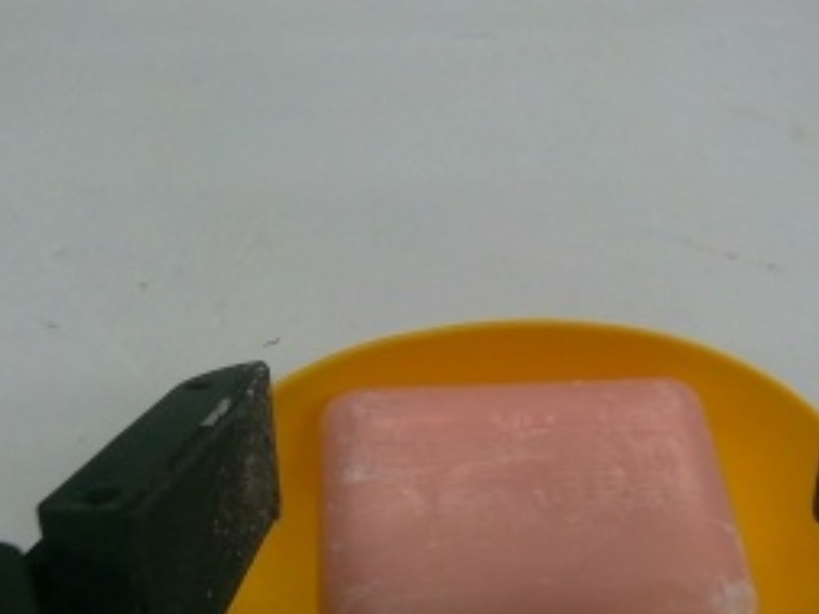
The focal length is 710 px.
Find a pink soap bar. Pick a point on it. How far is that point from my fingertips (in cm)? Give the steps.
Where the fingertips would meet: pixel (538, 411), depth ~ 11.4 cm
Pink soap bar: pixel (531, 537), depth ~ 12.1 cm
Ahead = object depth - fingertip depth = 12.1 - 11.4 = 0.7 cm
Right of the fingertips ~ 0.0 cm
Down from the fingertips ~ 2.2 cm
Distance = sqrt(ahead**2 + right**2 + down**2) = sqrt(0.7**2 + 0.0**2 + 2.2**2) = 2.3 cm
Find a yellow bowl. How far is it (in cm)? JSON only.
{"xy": [508, 352], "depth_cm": 14.7}
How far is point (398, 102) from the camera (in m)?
0.26
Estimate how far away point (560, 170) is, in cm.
24.5
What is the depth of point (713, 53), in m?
0.29
